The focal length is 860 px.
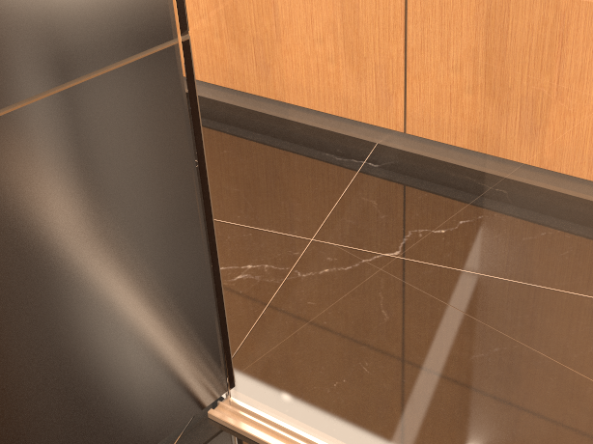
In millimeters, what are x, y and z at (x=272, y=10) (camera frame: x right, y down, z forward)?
(-38, -339, 1350)

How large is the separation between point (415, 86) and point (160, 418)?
39.1 inches

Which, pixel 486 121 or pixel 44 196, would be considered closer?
pixel 486 121

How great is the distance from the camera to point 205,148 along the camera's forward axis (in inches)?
63.6

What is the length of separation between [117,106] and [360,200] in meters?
0.45

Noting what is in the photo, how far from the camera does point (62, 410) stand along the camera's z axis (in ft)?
5.44

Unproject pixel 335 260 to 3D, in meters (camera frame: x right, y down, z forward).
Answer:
(0.07, 0.07, 1.57)

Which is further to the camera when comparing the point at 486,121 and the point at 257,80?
the point at 257,80

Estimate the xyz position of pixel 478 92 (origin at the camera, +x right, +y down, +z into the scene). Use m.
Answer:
(0.26, -0.19, 1.21)

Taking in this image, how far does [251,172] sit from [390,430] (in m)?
0.59

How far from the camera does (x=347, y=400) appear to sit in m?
1.76

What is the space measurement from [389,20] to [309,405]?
0.92 meters

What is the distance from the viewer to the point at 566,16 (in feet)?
3.55

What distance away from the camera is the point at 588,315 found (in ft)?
4.29

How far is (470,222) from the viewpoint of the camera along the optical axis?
1345mm

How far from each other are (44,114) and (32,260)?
0.26m

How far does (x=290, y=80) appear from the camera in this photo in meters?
1.41

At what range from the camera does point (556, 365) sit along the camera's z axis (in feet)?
4.58

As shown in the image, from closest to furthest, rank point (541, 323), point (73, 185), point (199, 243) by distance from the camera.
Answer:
point (541, 323), point (73, 185), point (199, 243)

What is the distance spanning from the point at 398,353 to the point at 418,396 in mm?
97

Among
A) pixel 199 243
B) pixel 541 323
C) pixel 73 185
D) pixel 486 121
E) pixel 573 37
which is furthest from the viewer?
pixel 199 243

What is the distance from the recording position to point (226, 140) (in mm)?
1570

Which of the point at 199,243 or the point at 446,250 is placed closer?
the point at 446,250
